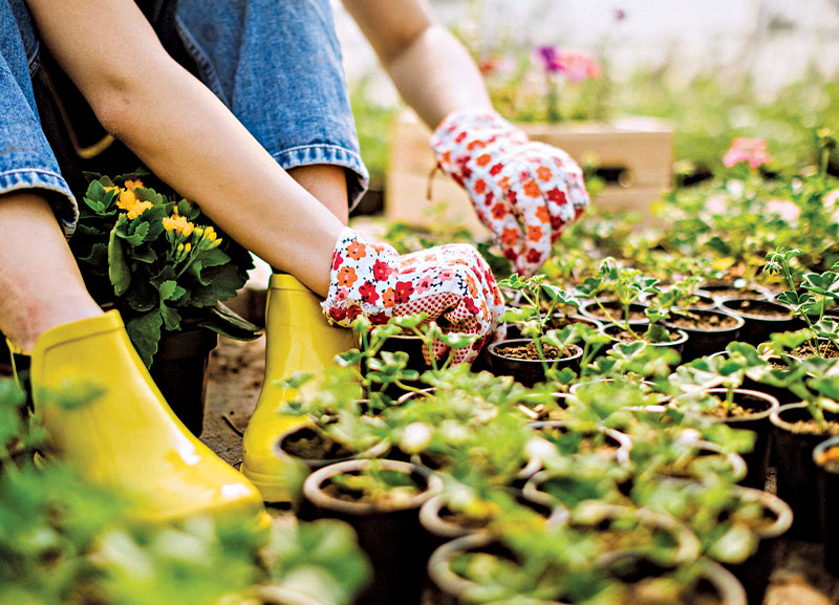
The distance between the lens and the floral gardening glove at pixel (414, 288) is 118.5 centimeters.
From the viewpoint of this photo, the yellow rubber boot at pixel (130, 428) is 104.3 centimeters away.
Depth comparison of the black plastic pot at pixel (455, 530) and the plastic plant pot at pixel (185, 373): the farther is the plastic plant pot.
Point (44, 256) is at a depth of 107.4 centimeters.
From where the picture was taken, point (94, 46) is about 115.7 centimeters away.
